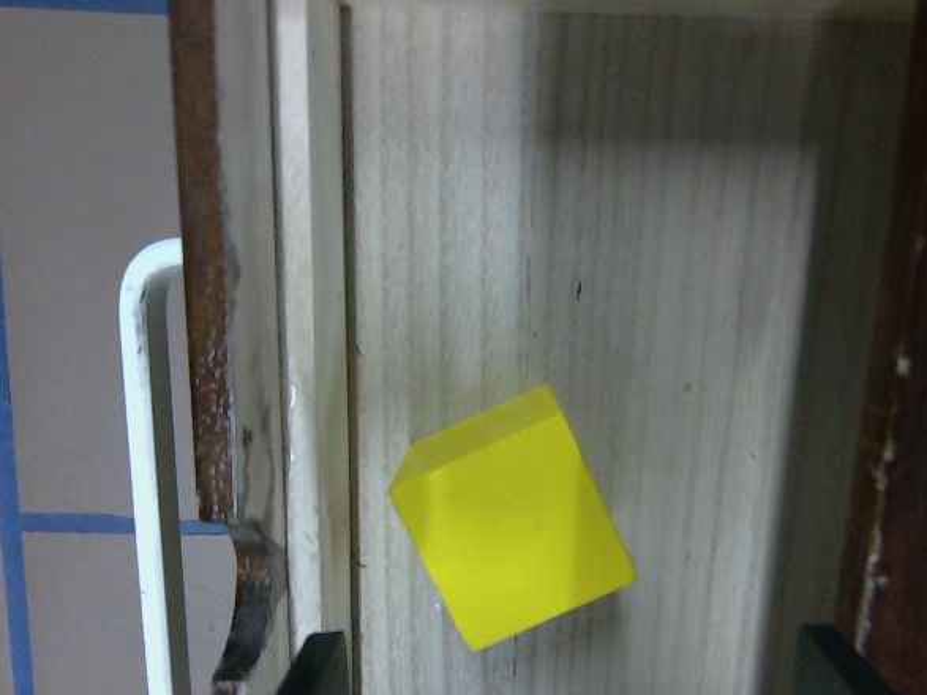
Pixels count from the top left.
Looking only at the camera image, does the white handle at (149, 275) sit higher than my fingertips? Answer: Yes.
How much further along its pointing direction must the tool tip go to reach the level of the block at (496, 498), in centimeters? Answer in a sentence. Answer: The approach depth from the fingertips to the block at (496, 498) is about 2.9cm.
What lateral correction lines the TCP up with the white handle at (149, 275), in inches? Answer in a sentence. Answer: To be in line with the white handle at (149, 275), the fingertips should slide 4.2in left.
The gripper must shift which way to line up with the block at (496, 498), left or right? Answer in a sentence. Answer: Horizontally, the block at (496, 498) is offset from the gripper to the left.
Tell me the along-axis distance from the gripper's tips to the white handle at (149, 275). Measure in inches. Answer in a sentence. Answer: The approach-axis offset between the TCP and the white handle at (149, 275) is 1.5in.
